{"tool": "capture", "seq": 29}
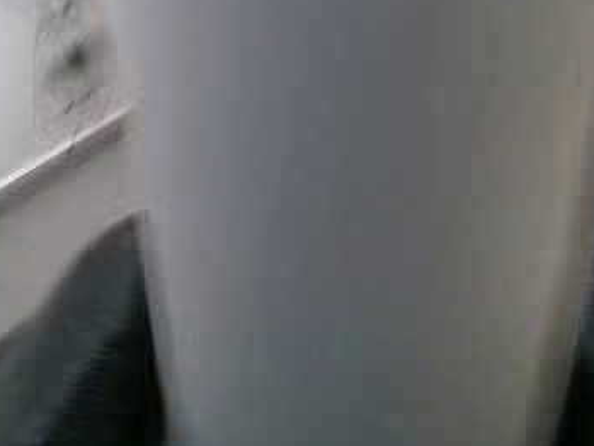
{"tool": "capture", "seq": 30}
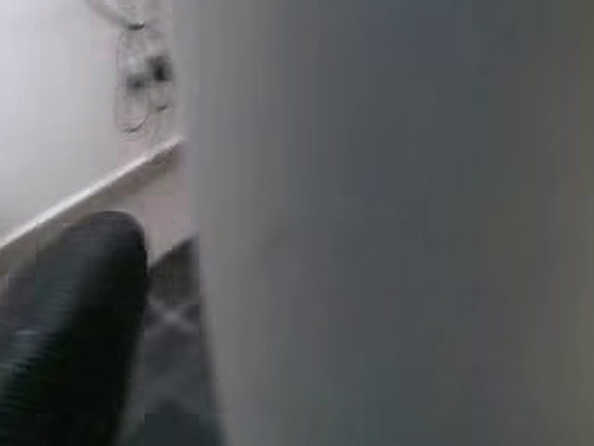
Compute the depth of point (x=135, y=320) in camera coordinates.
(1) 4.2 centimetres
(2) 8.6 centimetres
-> 2
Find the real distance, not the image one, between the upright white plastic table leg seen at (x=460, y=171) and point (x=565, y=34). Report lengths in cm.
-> 1.2 centimetres.
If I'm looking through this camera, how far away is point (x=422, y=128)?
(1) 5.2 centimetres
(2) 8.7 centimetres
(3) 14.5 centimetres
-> 1
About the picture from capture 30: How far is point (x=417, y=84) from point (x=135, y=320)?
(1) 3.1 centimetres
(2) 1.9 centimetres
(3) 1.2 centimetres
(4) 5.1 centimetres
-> 4
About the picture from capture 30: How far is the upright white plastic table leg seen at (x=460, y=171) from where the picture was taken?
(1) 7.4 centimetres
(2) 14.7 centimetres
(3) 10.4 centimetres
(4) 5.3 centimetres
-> 4
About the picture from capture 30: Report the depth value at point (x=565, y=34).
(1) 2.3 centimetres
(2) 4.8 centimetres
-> 2
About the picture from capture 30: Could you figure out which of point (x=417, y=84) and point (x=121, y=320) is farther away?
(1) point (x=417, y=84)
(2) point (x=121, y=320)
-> 2
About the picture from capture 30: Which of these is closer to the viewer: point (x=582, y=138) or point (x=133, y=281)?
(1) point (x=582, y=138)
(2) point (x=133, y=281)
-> 1
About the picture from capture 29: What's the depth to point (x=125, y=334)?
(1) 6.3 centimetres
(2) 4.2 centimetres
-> 1
